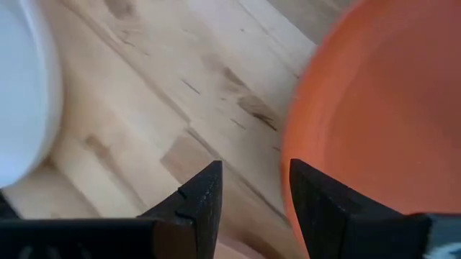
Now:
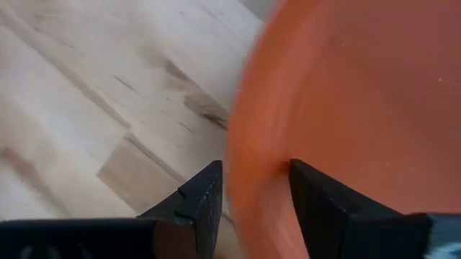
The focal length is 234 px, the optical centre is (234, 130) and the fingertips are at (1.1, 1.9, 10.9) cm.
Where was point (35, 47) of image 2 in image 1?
[121, 55]
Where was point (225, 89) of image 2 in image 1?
[273, 93]
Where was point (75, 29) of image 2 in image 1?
[153, 41]
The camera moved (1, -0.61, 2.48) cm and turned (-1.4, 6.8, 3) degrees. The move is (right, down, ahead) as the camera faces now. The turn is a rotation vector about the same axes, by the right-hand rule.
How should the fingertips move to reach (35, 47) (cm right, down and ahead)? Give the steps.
Match in image 1: (121, 55)
Lens distortion: small
With the camera's turn undone = (121, 55) rotated by (1.4, -6.8, -3) degrees = (79, 50)
Disparity in x = 79 - 35 = 44 px
Pixels from centre = 79 - 234 = -155 px
Depth = (focal length * move right - pixels from centre * move ahead) / disparity = (234 * 1 - (-155) * 2.48) / 44 = (234 - (-384.4)) / 44 = 618.4 / 44 = 14.1 cm
Right of the camera: about -12.2 cm
Down from the camera: about -5.0 cm
From the fingertips = (right, down, depth) - fingertips = (-12.2, -5.0, 14.1) - (1.1, 1.9, 10.9) = (-13.3, -6.9, 3.2) cm
If I closed now, would that point be between the fingertips? no
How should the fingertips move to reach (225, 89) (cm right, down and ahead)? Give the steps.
Match in image 1: (273, 93)
Lens distortion: small
With the camera's turn undone = (273, 93) rotated by (1.4, -6.8, -3) degrees = (243, 86)
Disparity in x = 243 - 225 = 18 px
Pixels from centre = 243 - 234 = 9 px
Depth = (focal length * move right - pixels from centre * move ahead) / disparity = (234 * 1 - 9 * 2.48) / 18 = (234 - 22.32) / 18 = 211.68 / 18 = 11.8 cm
Right of the camera = (x - centre x) * depth / focal length = (225 - 234) * 11.8 / 234 = -0.5 cm
Down from the camera = (y - centre y) * depth / focal length = (89 - 130) * 11.8 / 234 = -2.1 cm
From the fingertips = (right, down, depth) - fingertips = (-0.5, -2.1, 11.8) - (1.1, 1.9, 10.9) = (-1.6, -4.0, 0.9) cm
If I closed now, would that point be between the fingertips? no
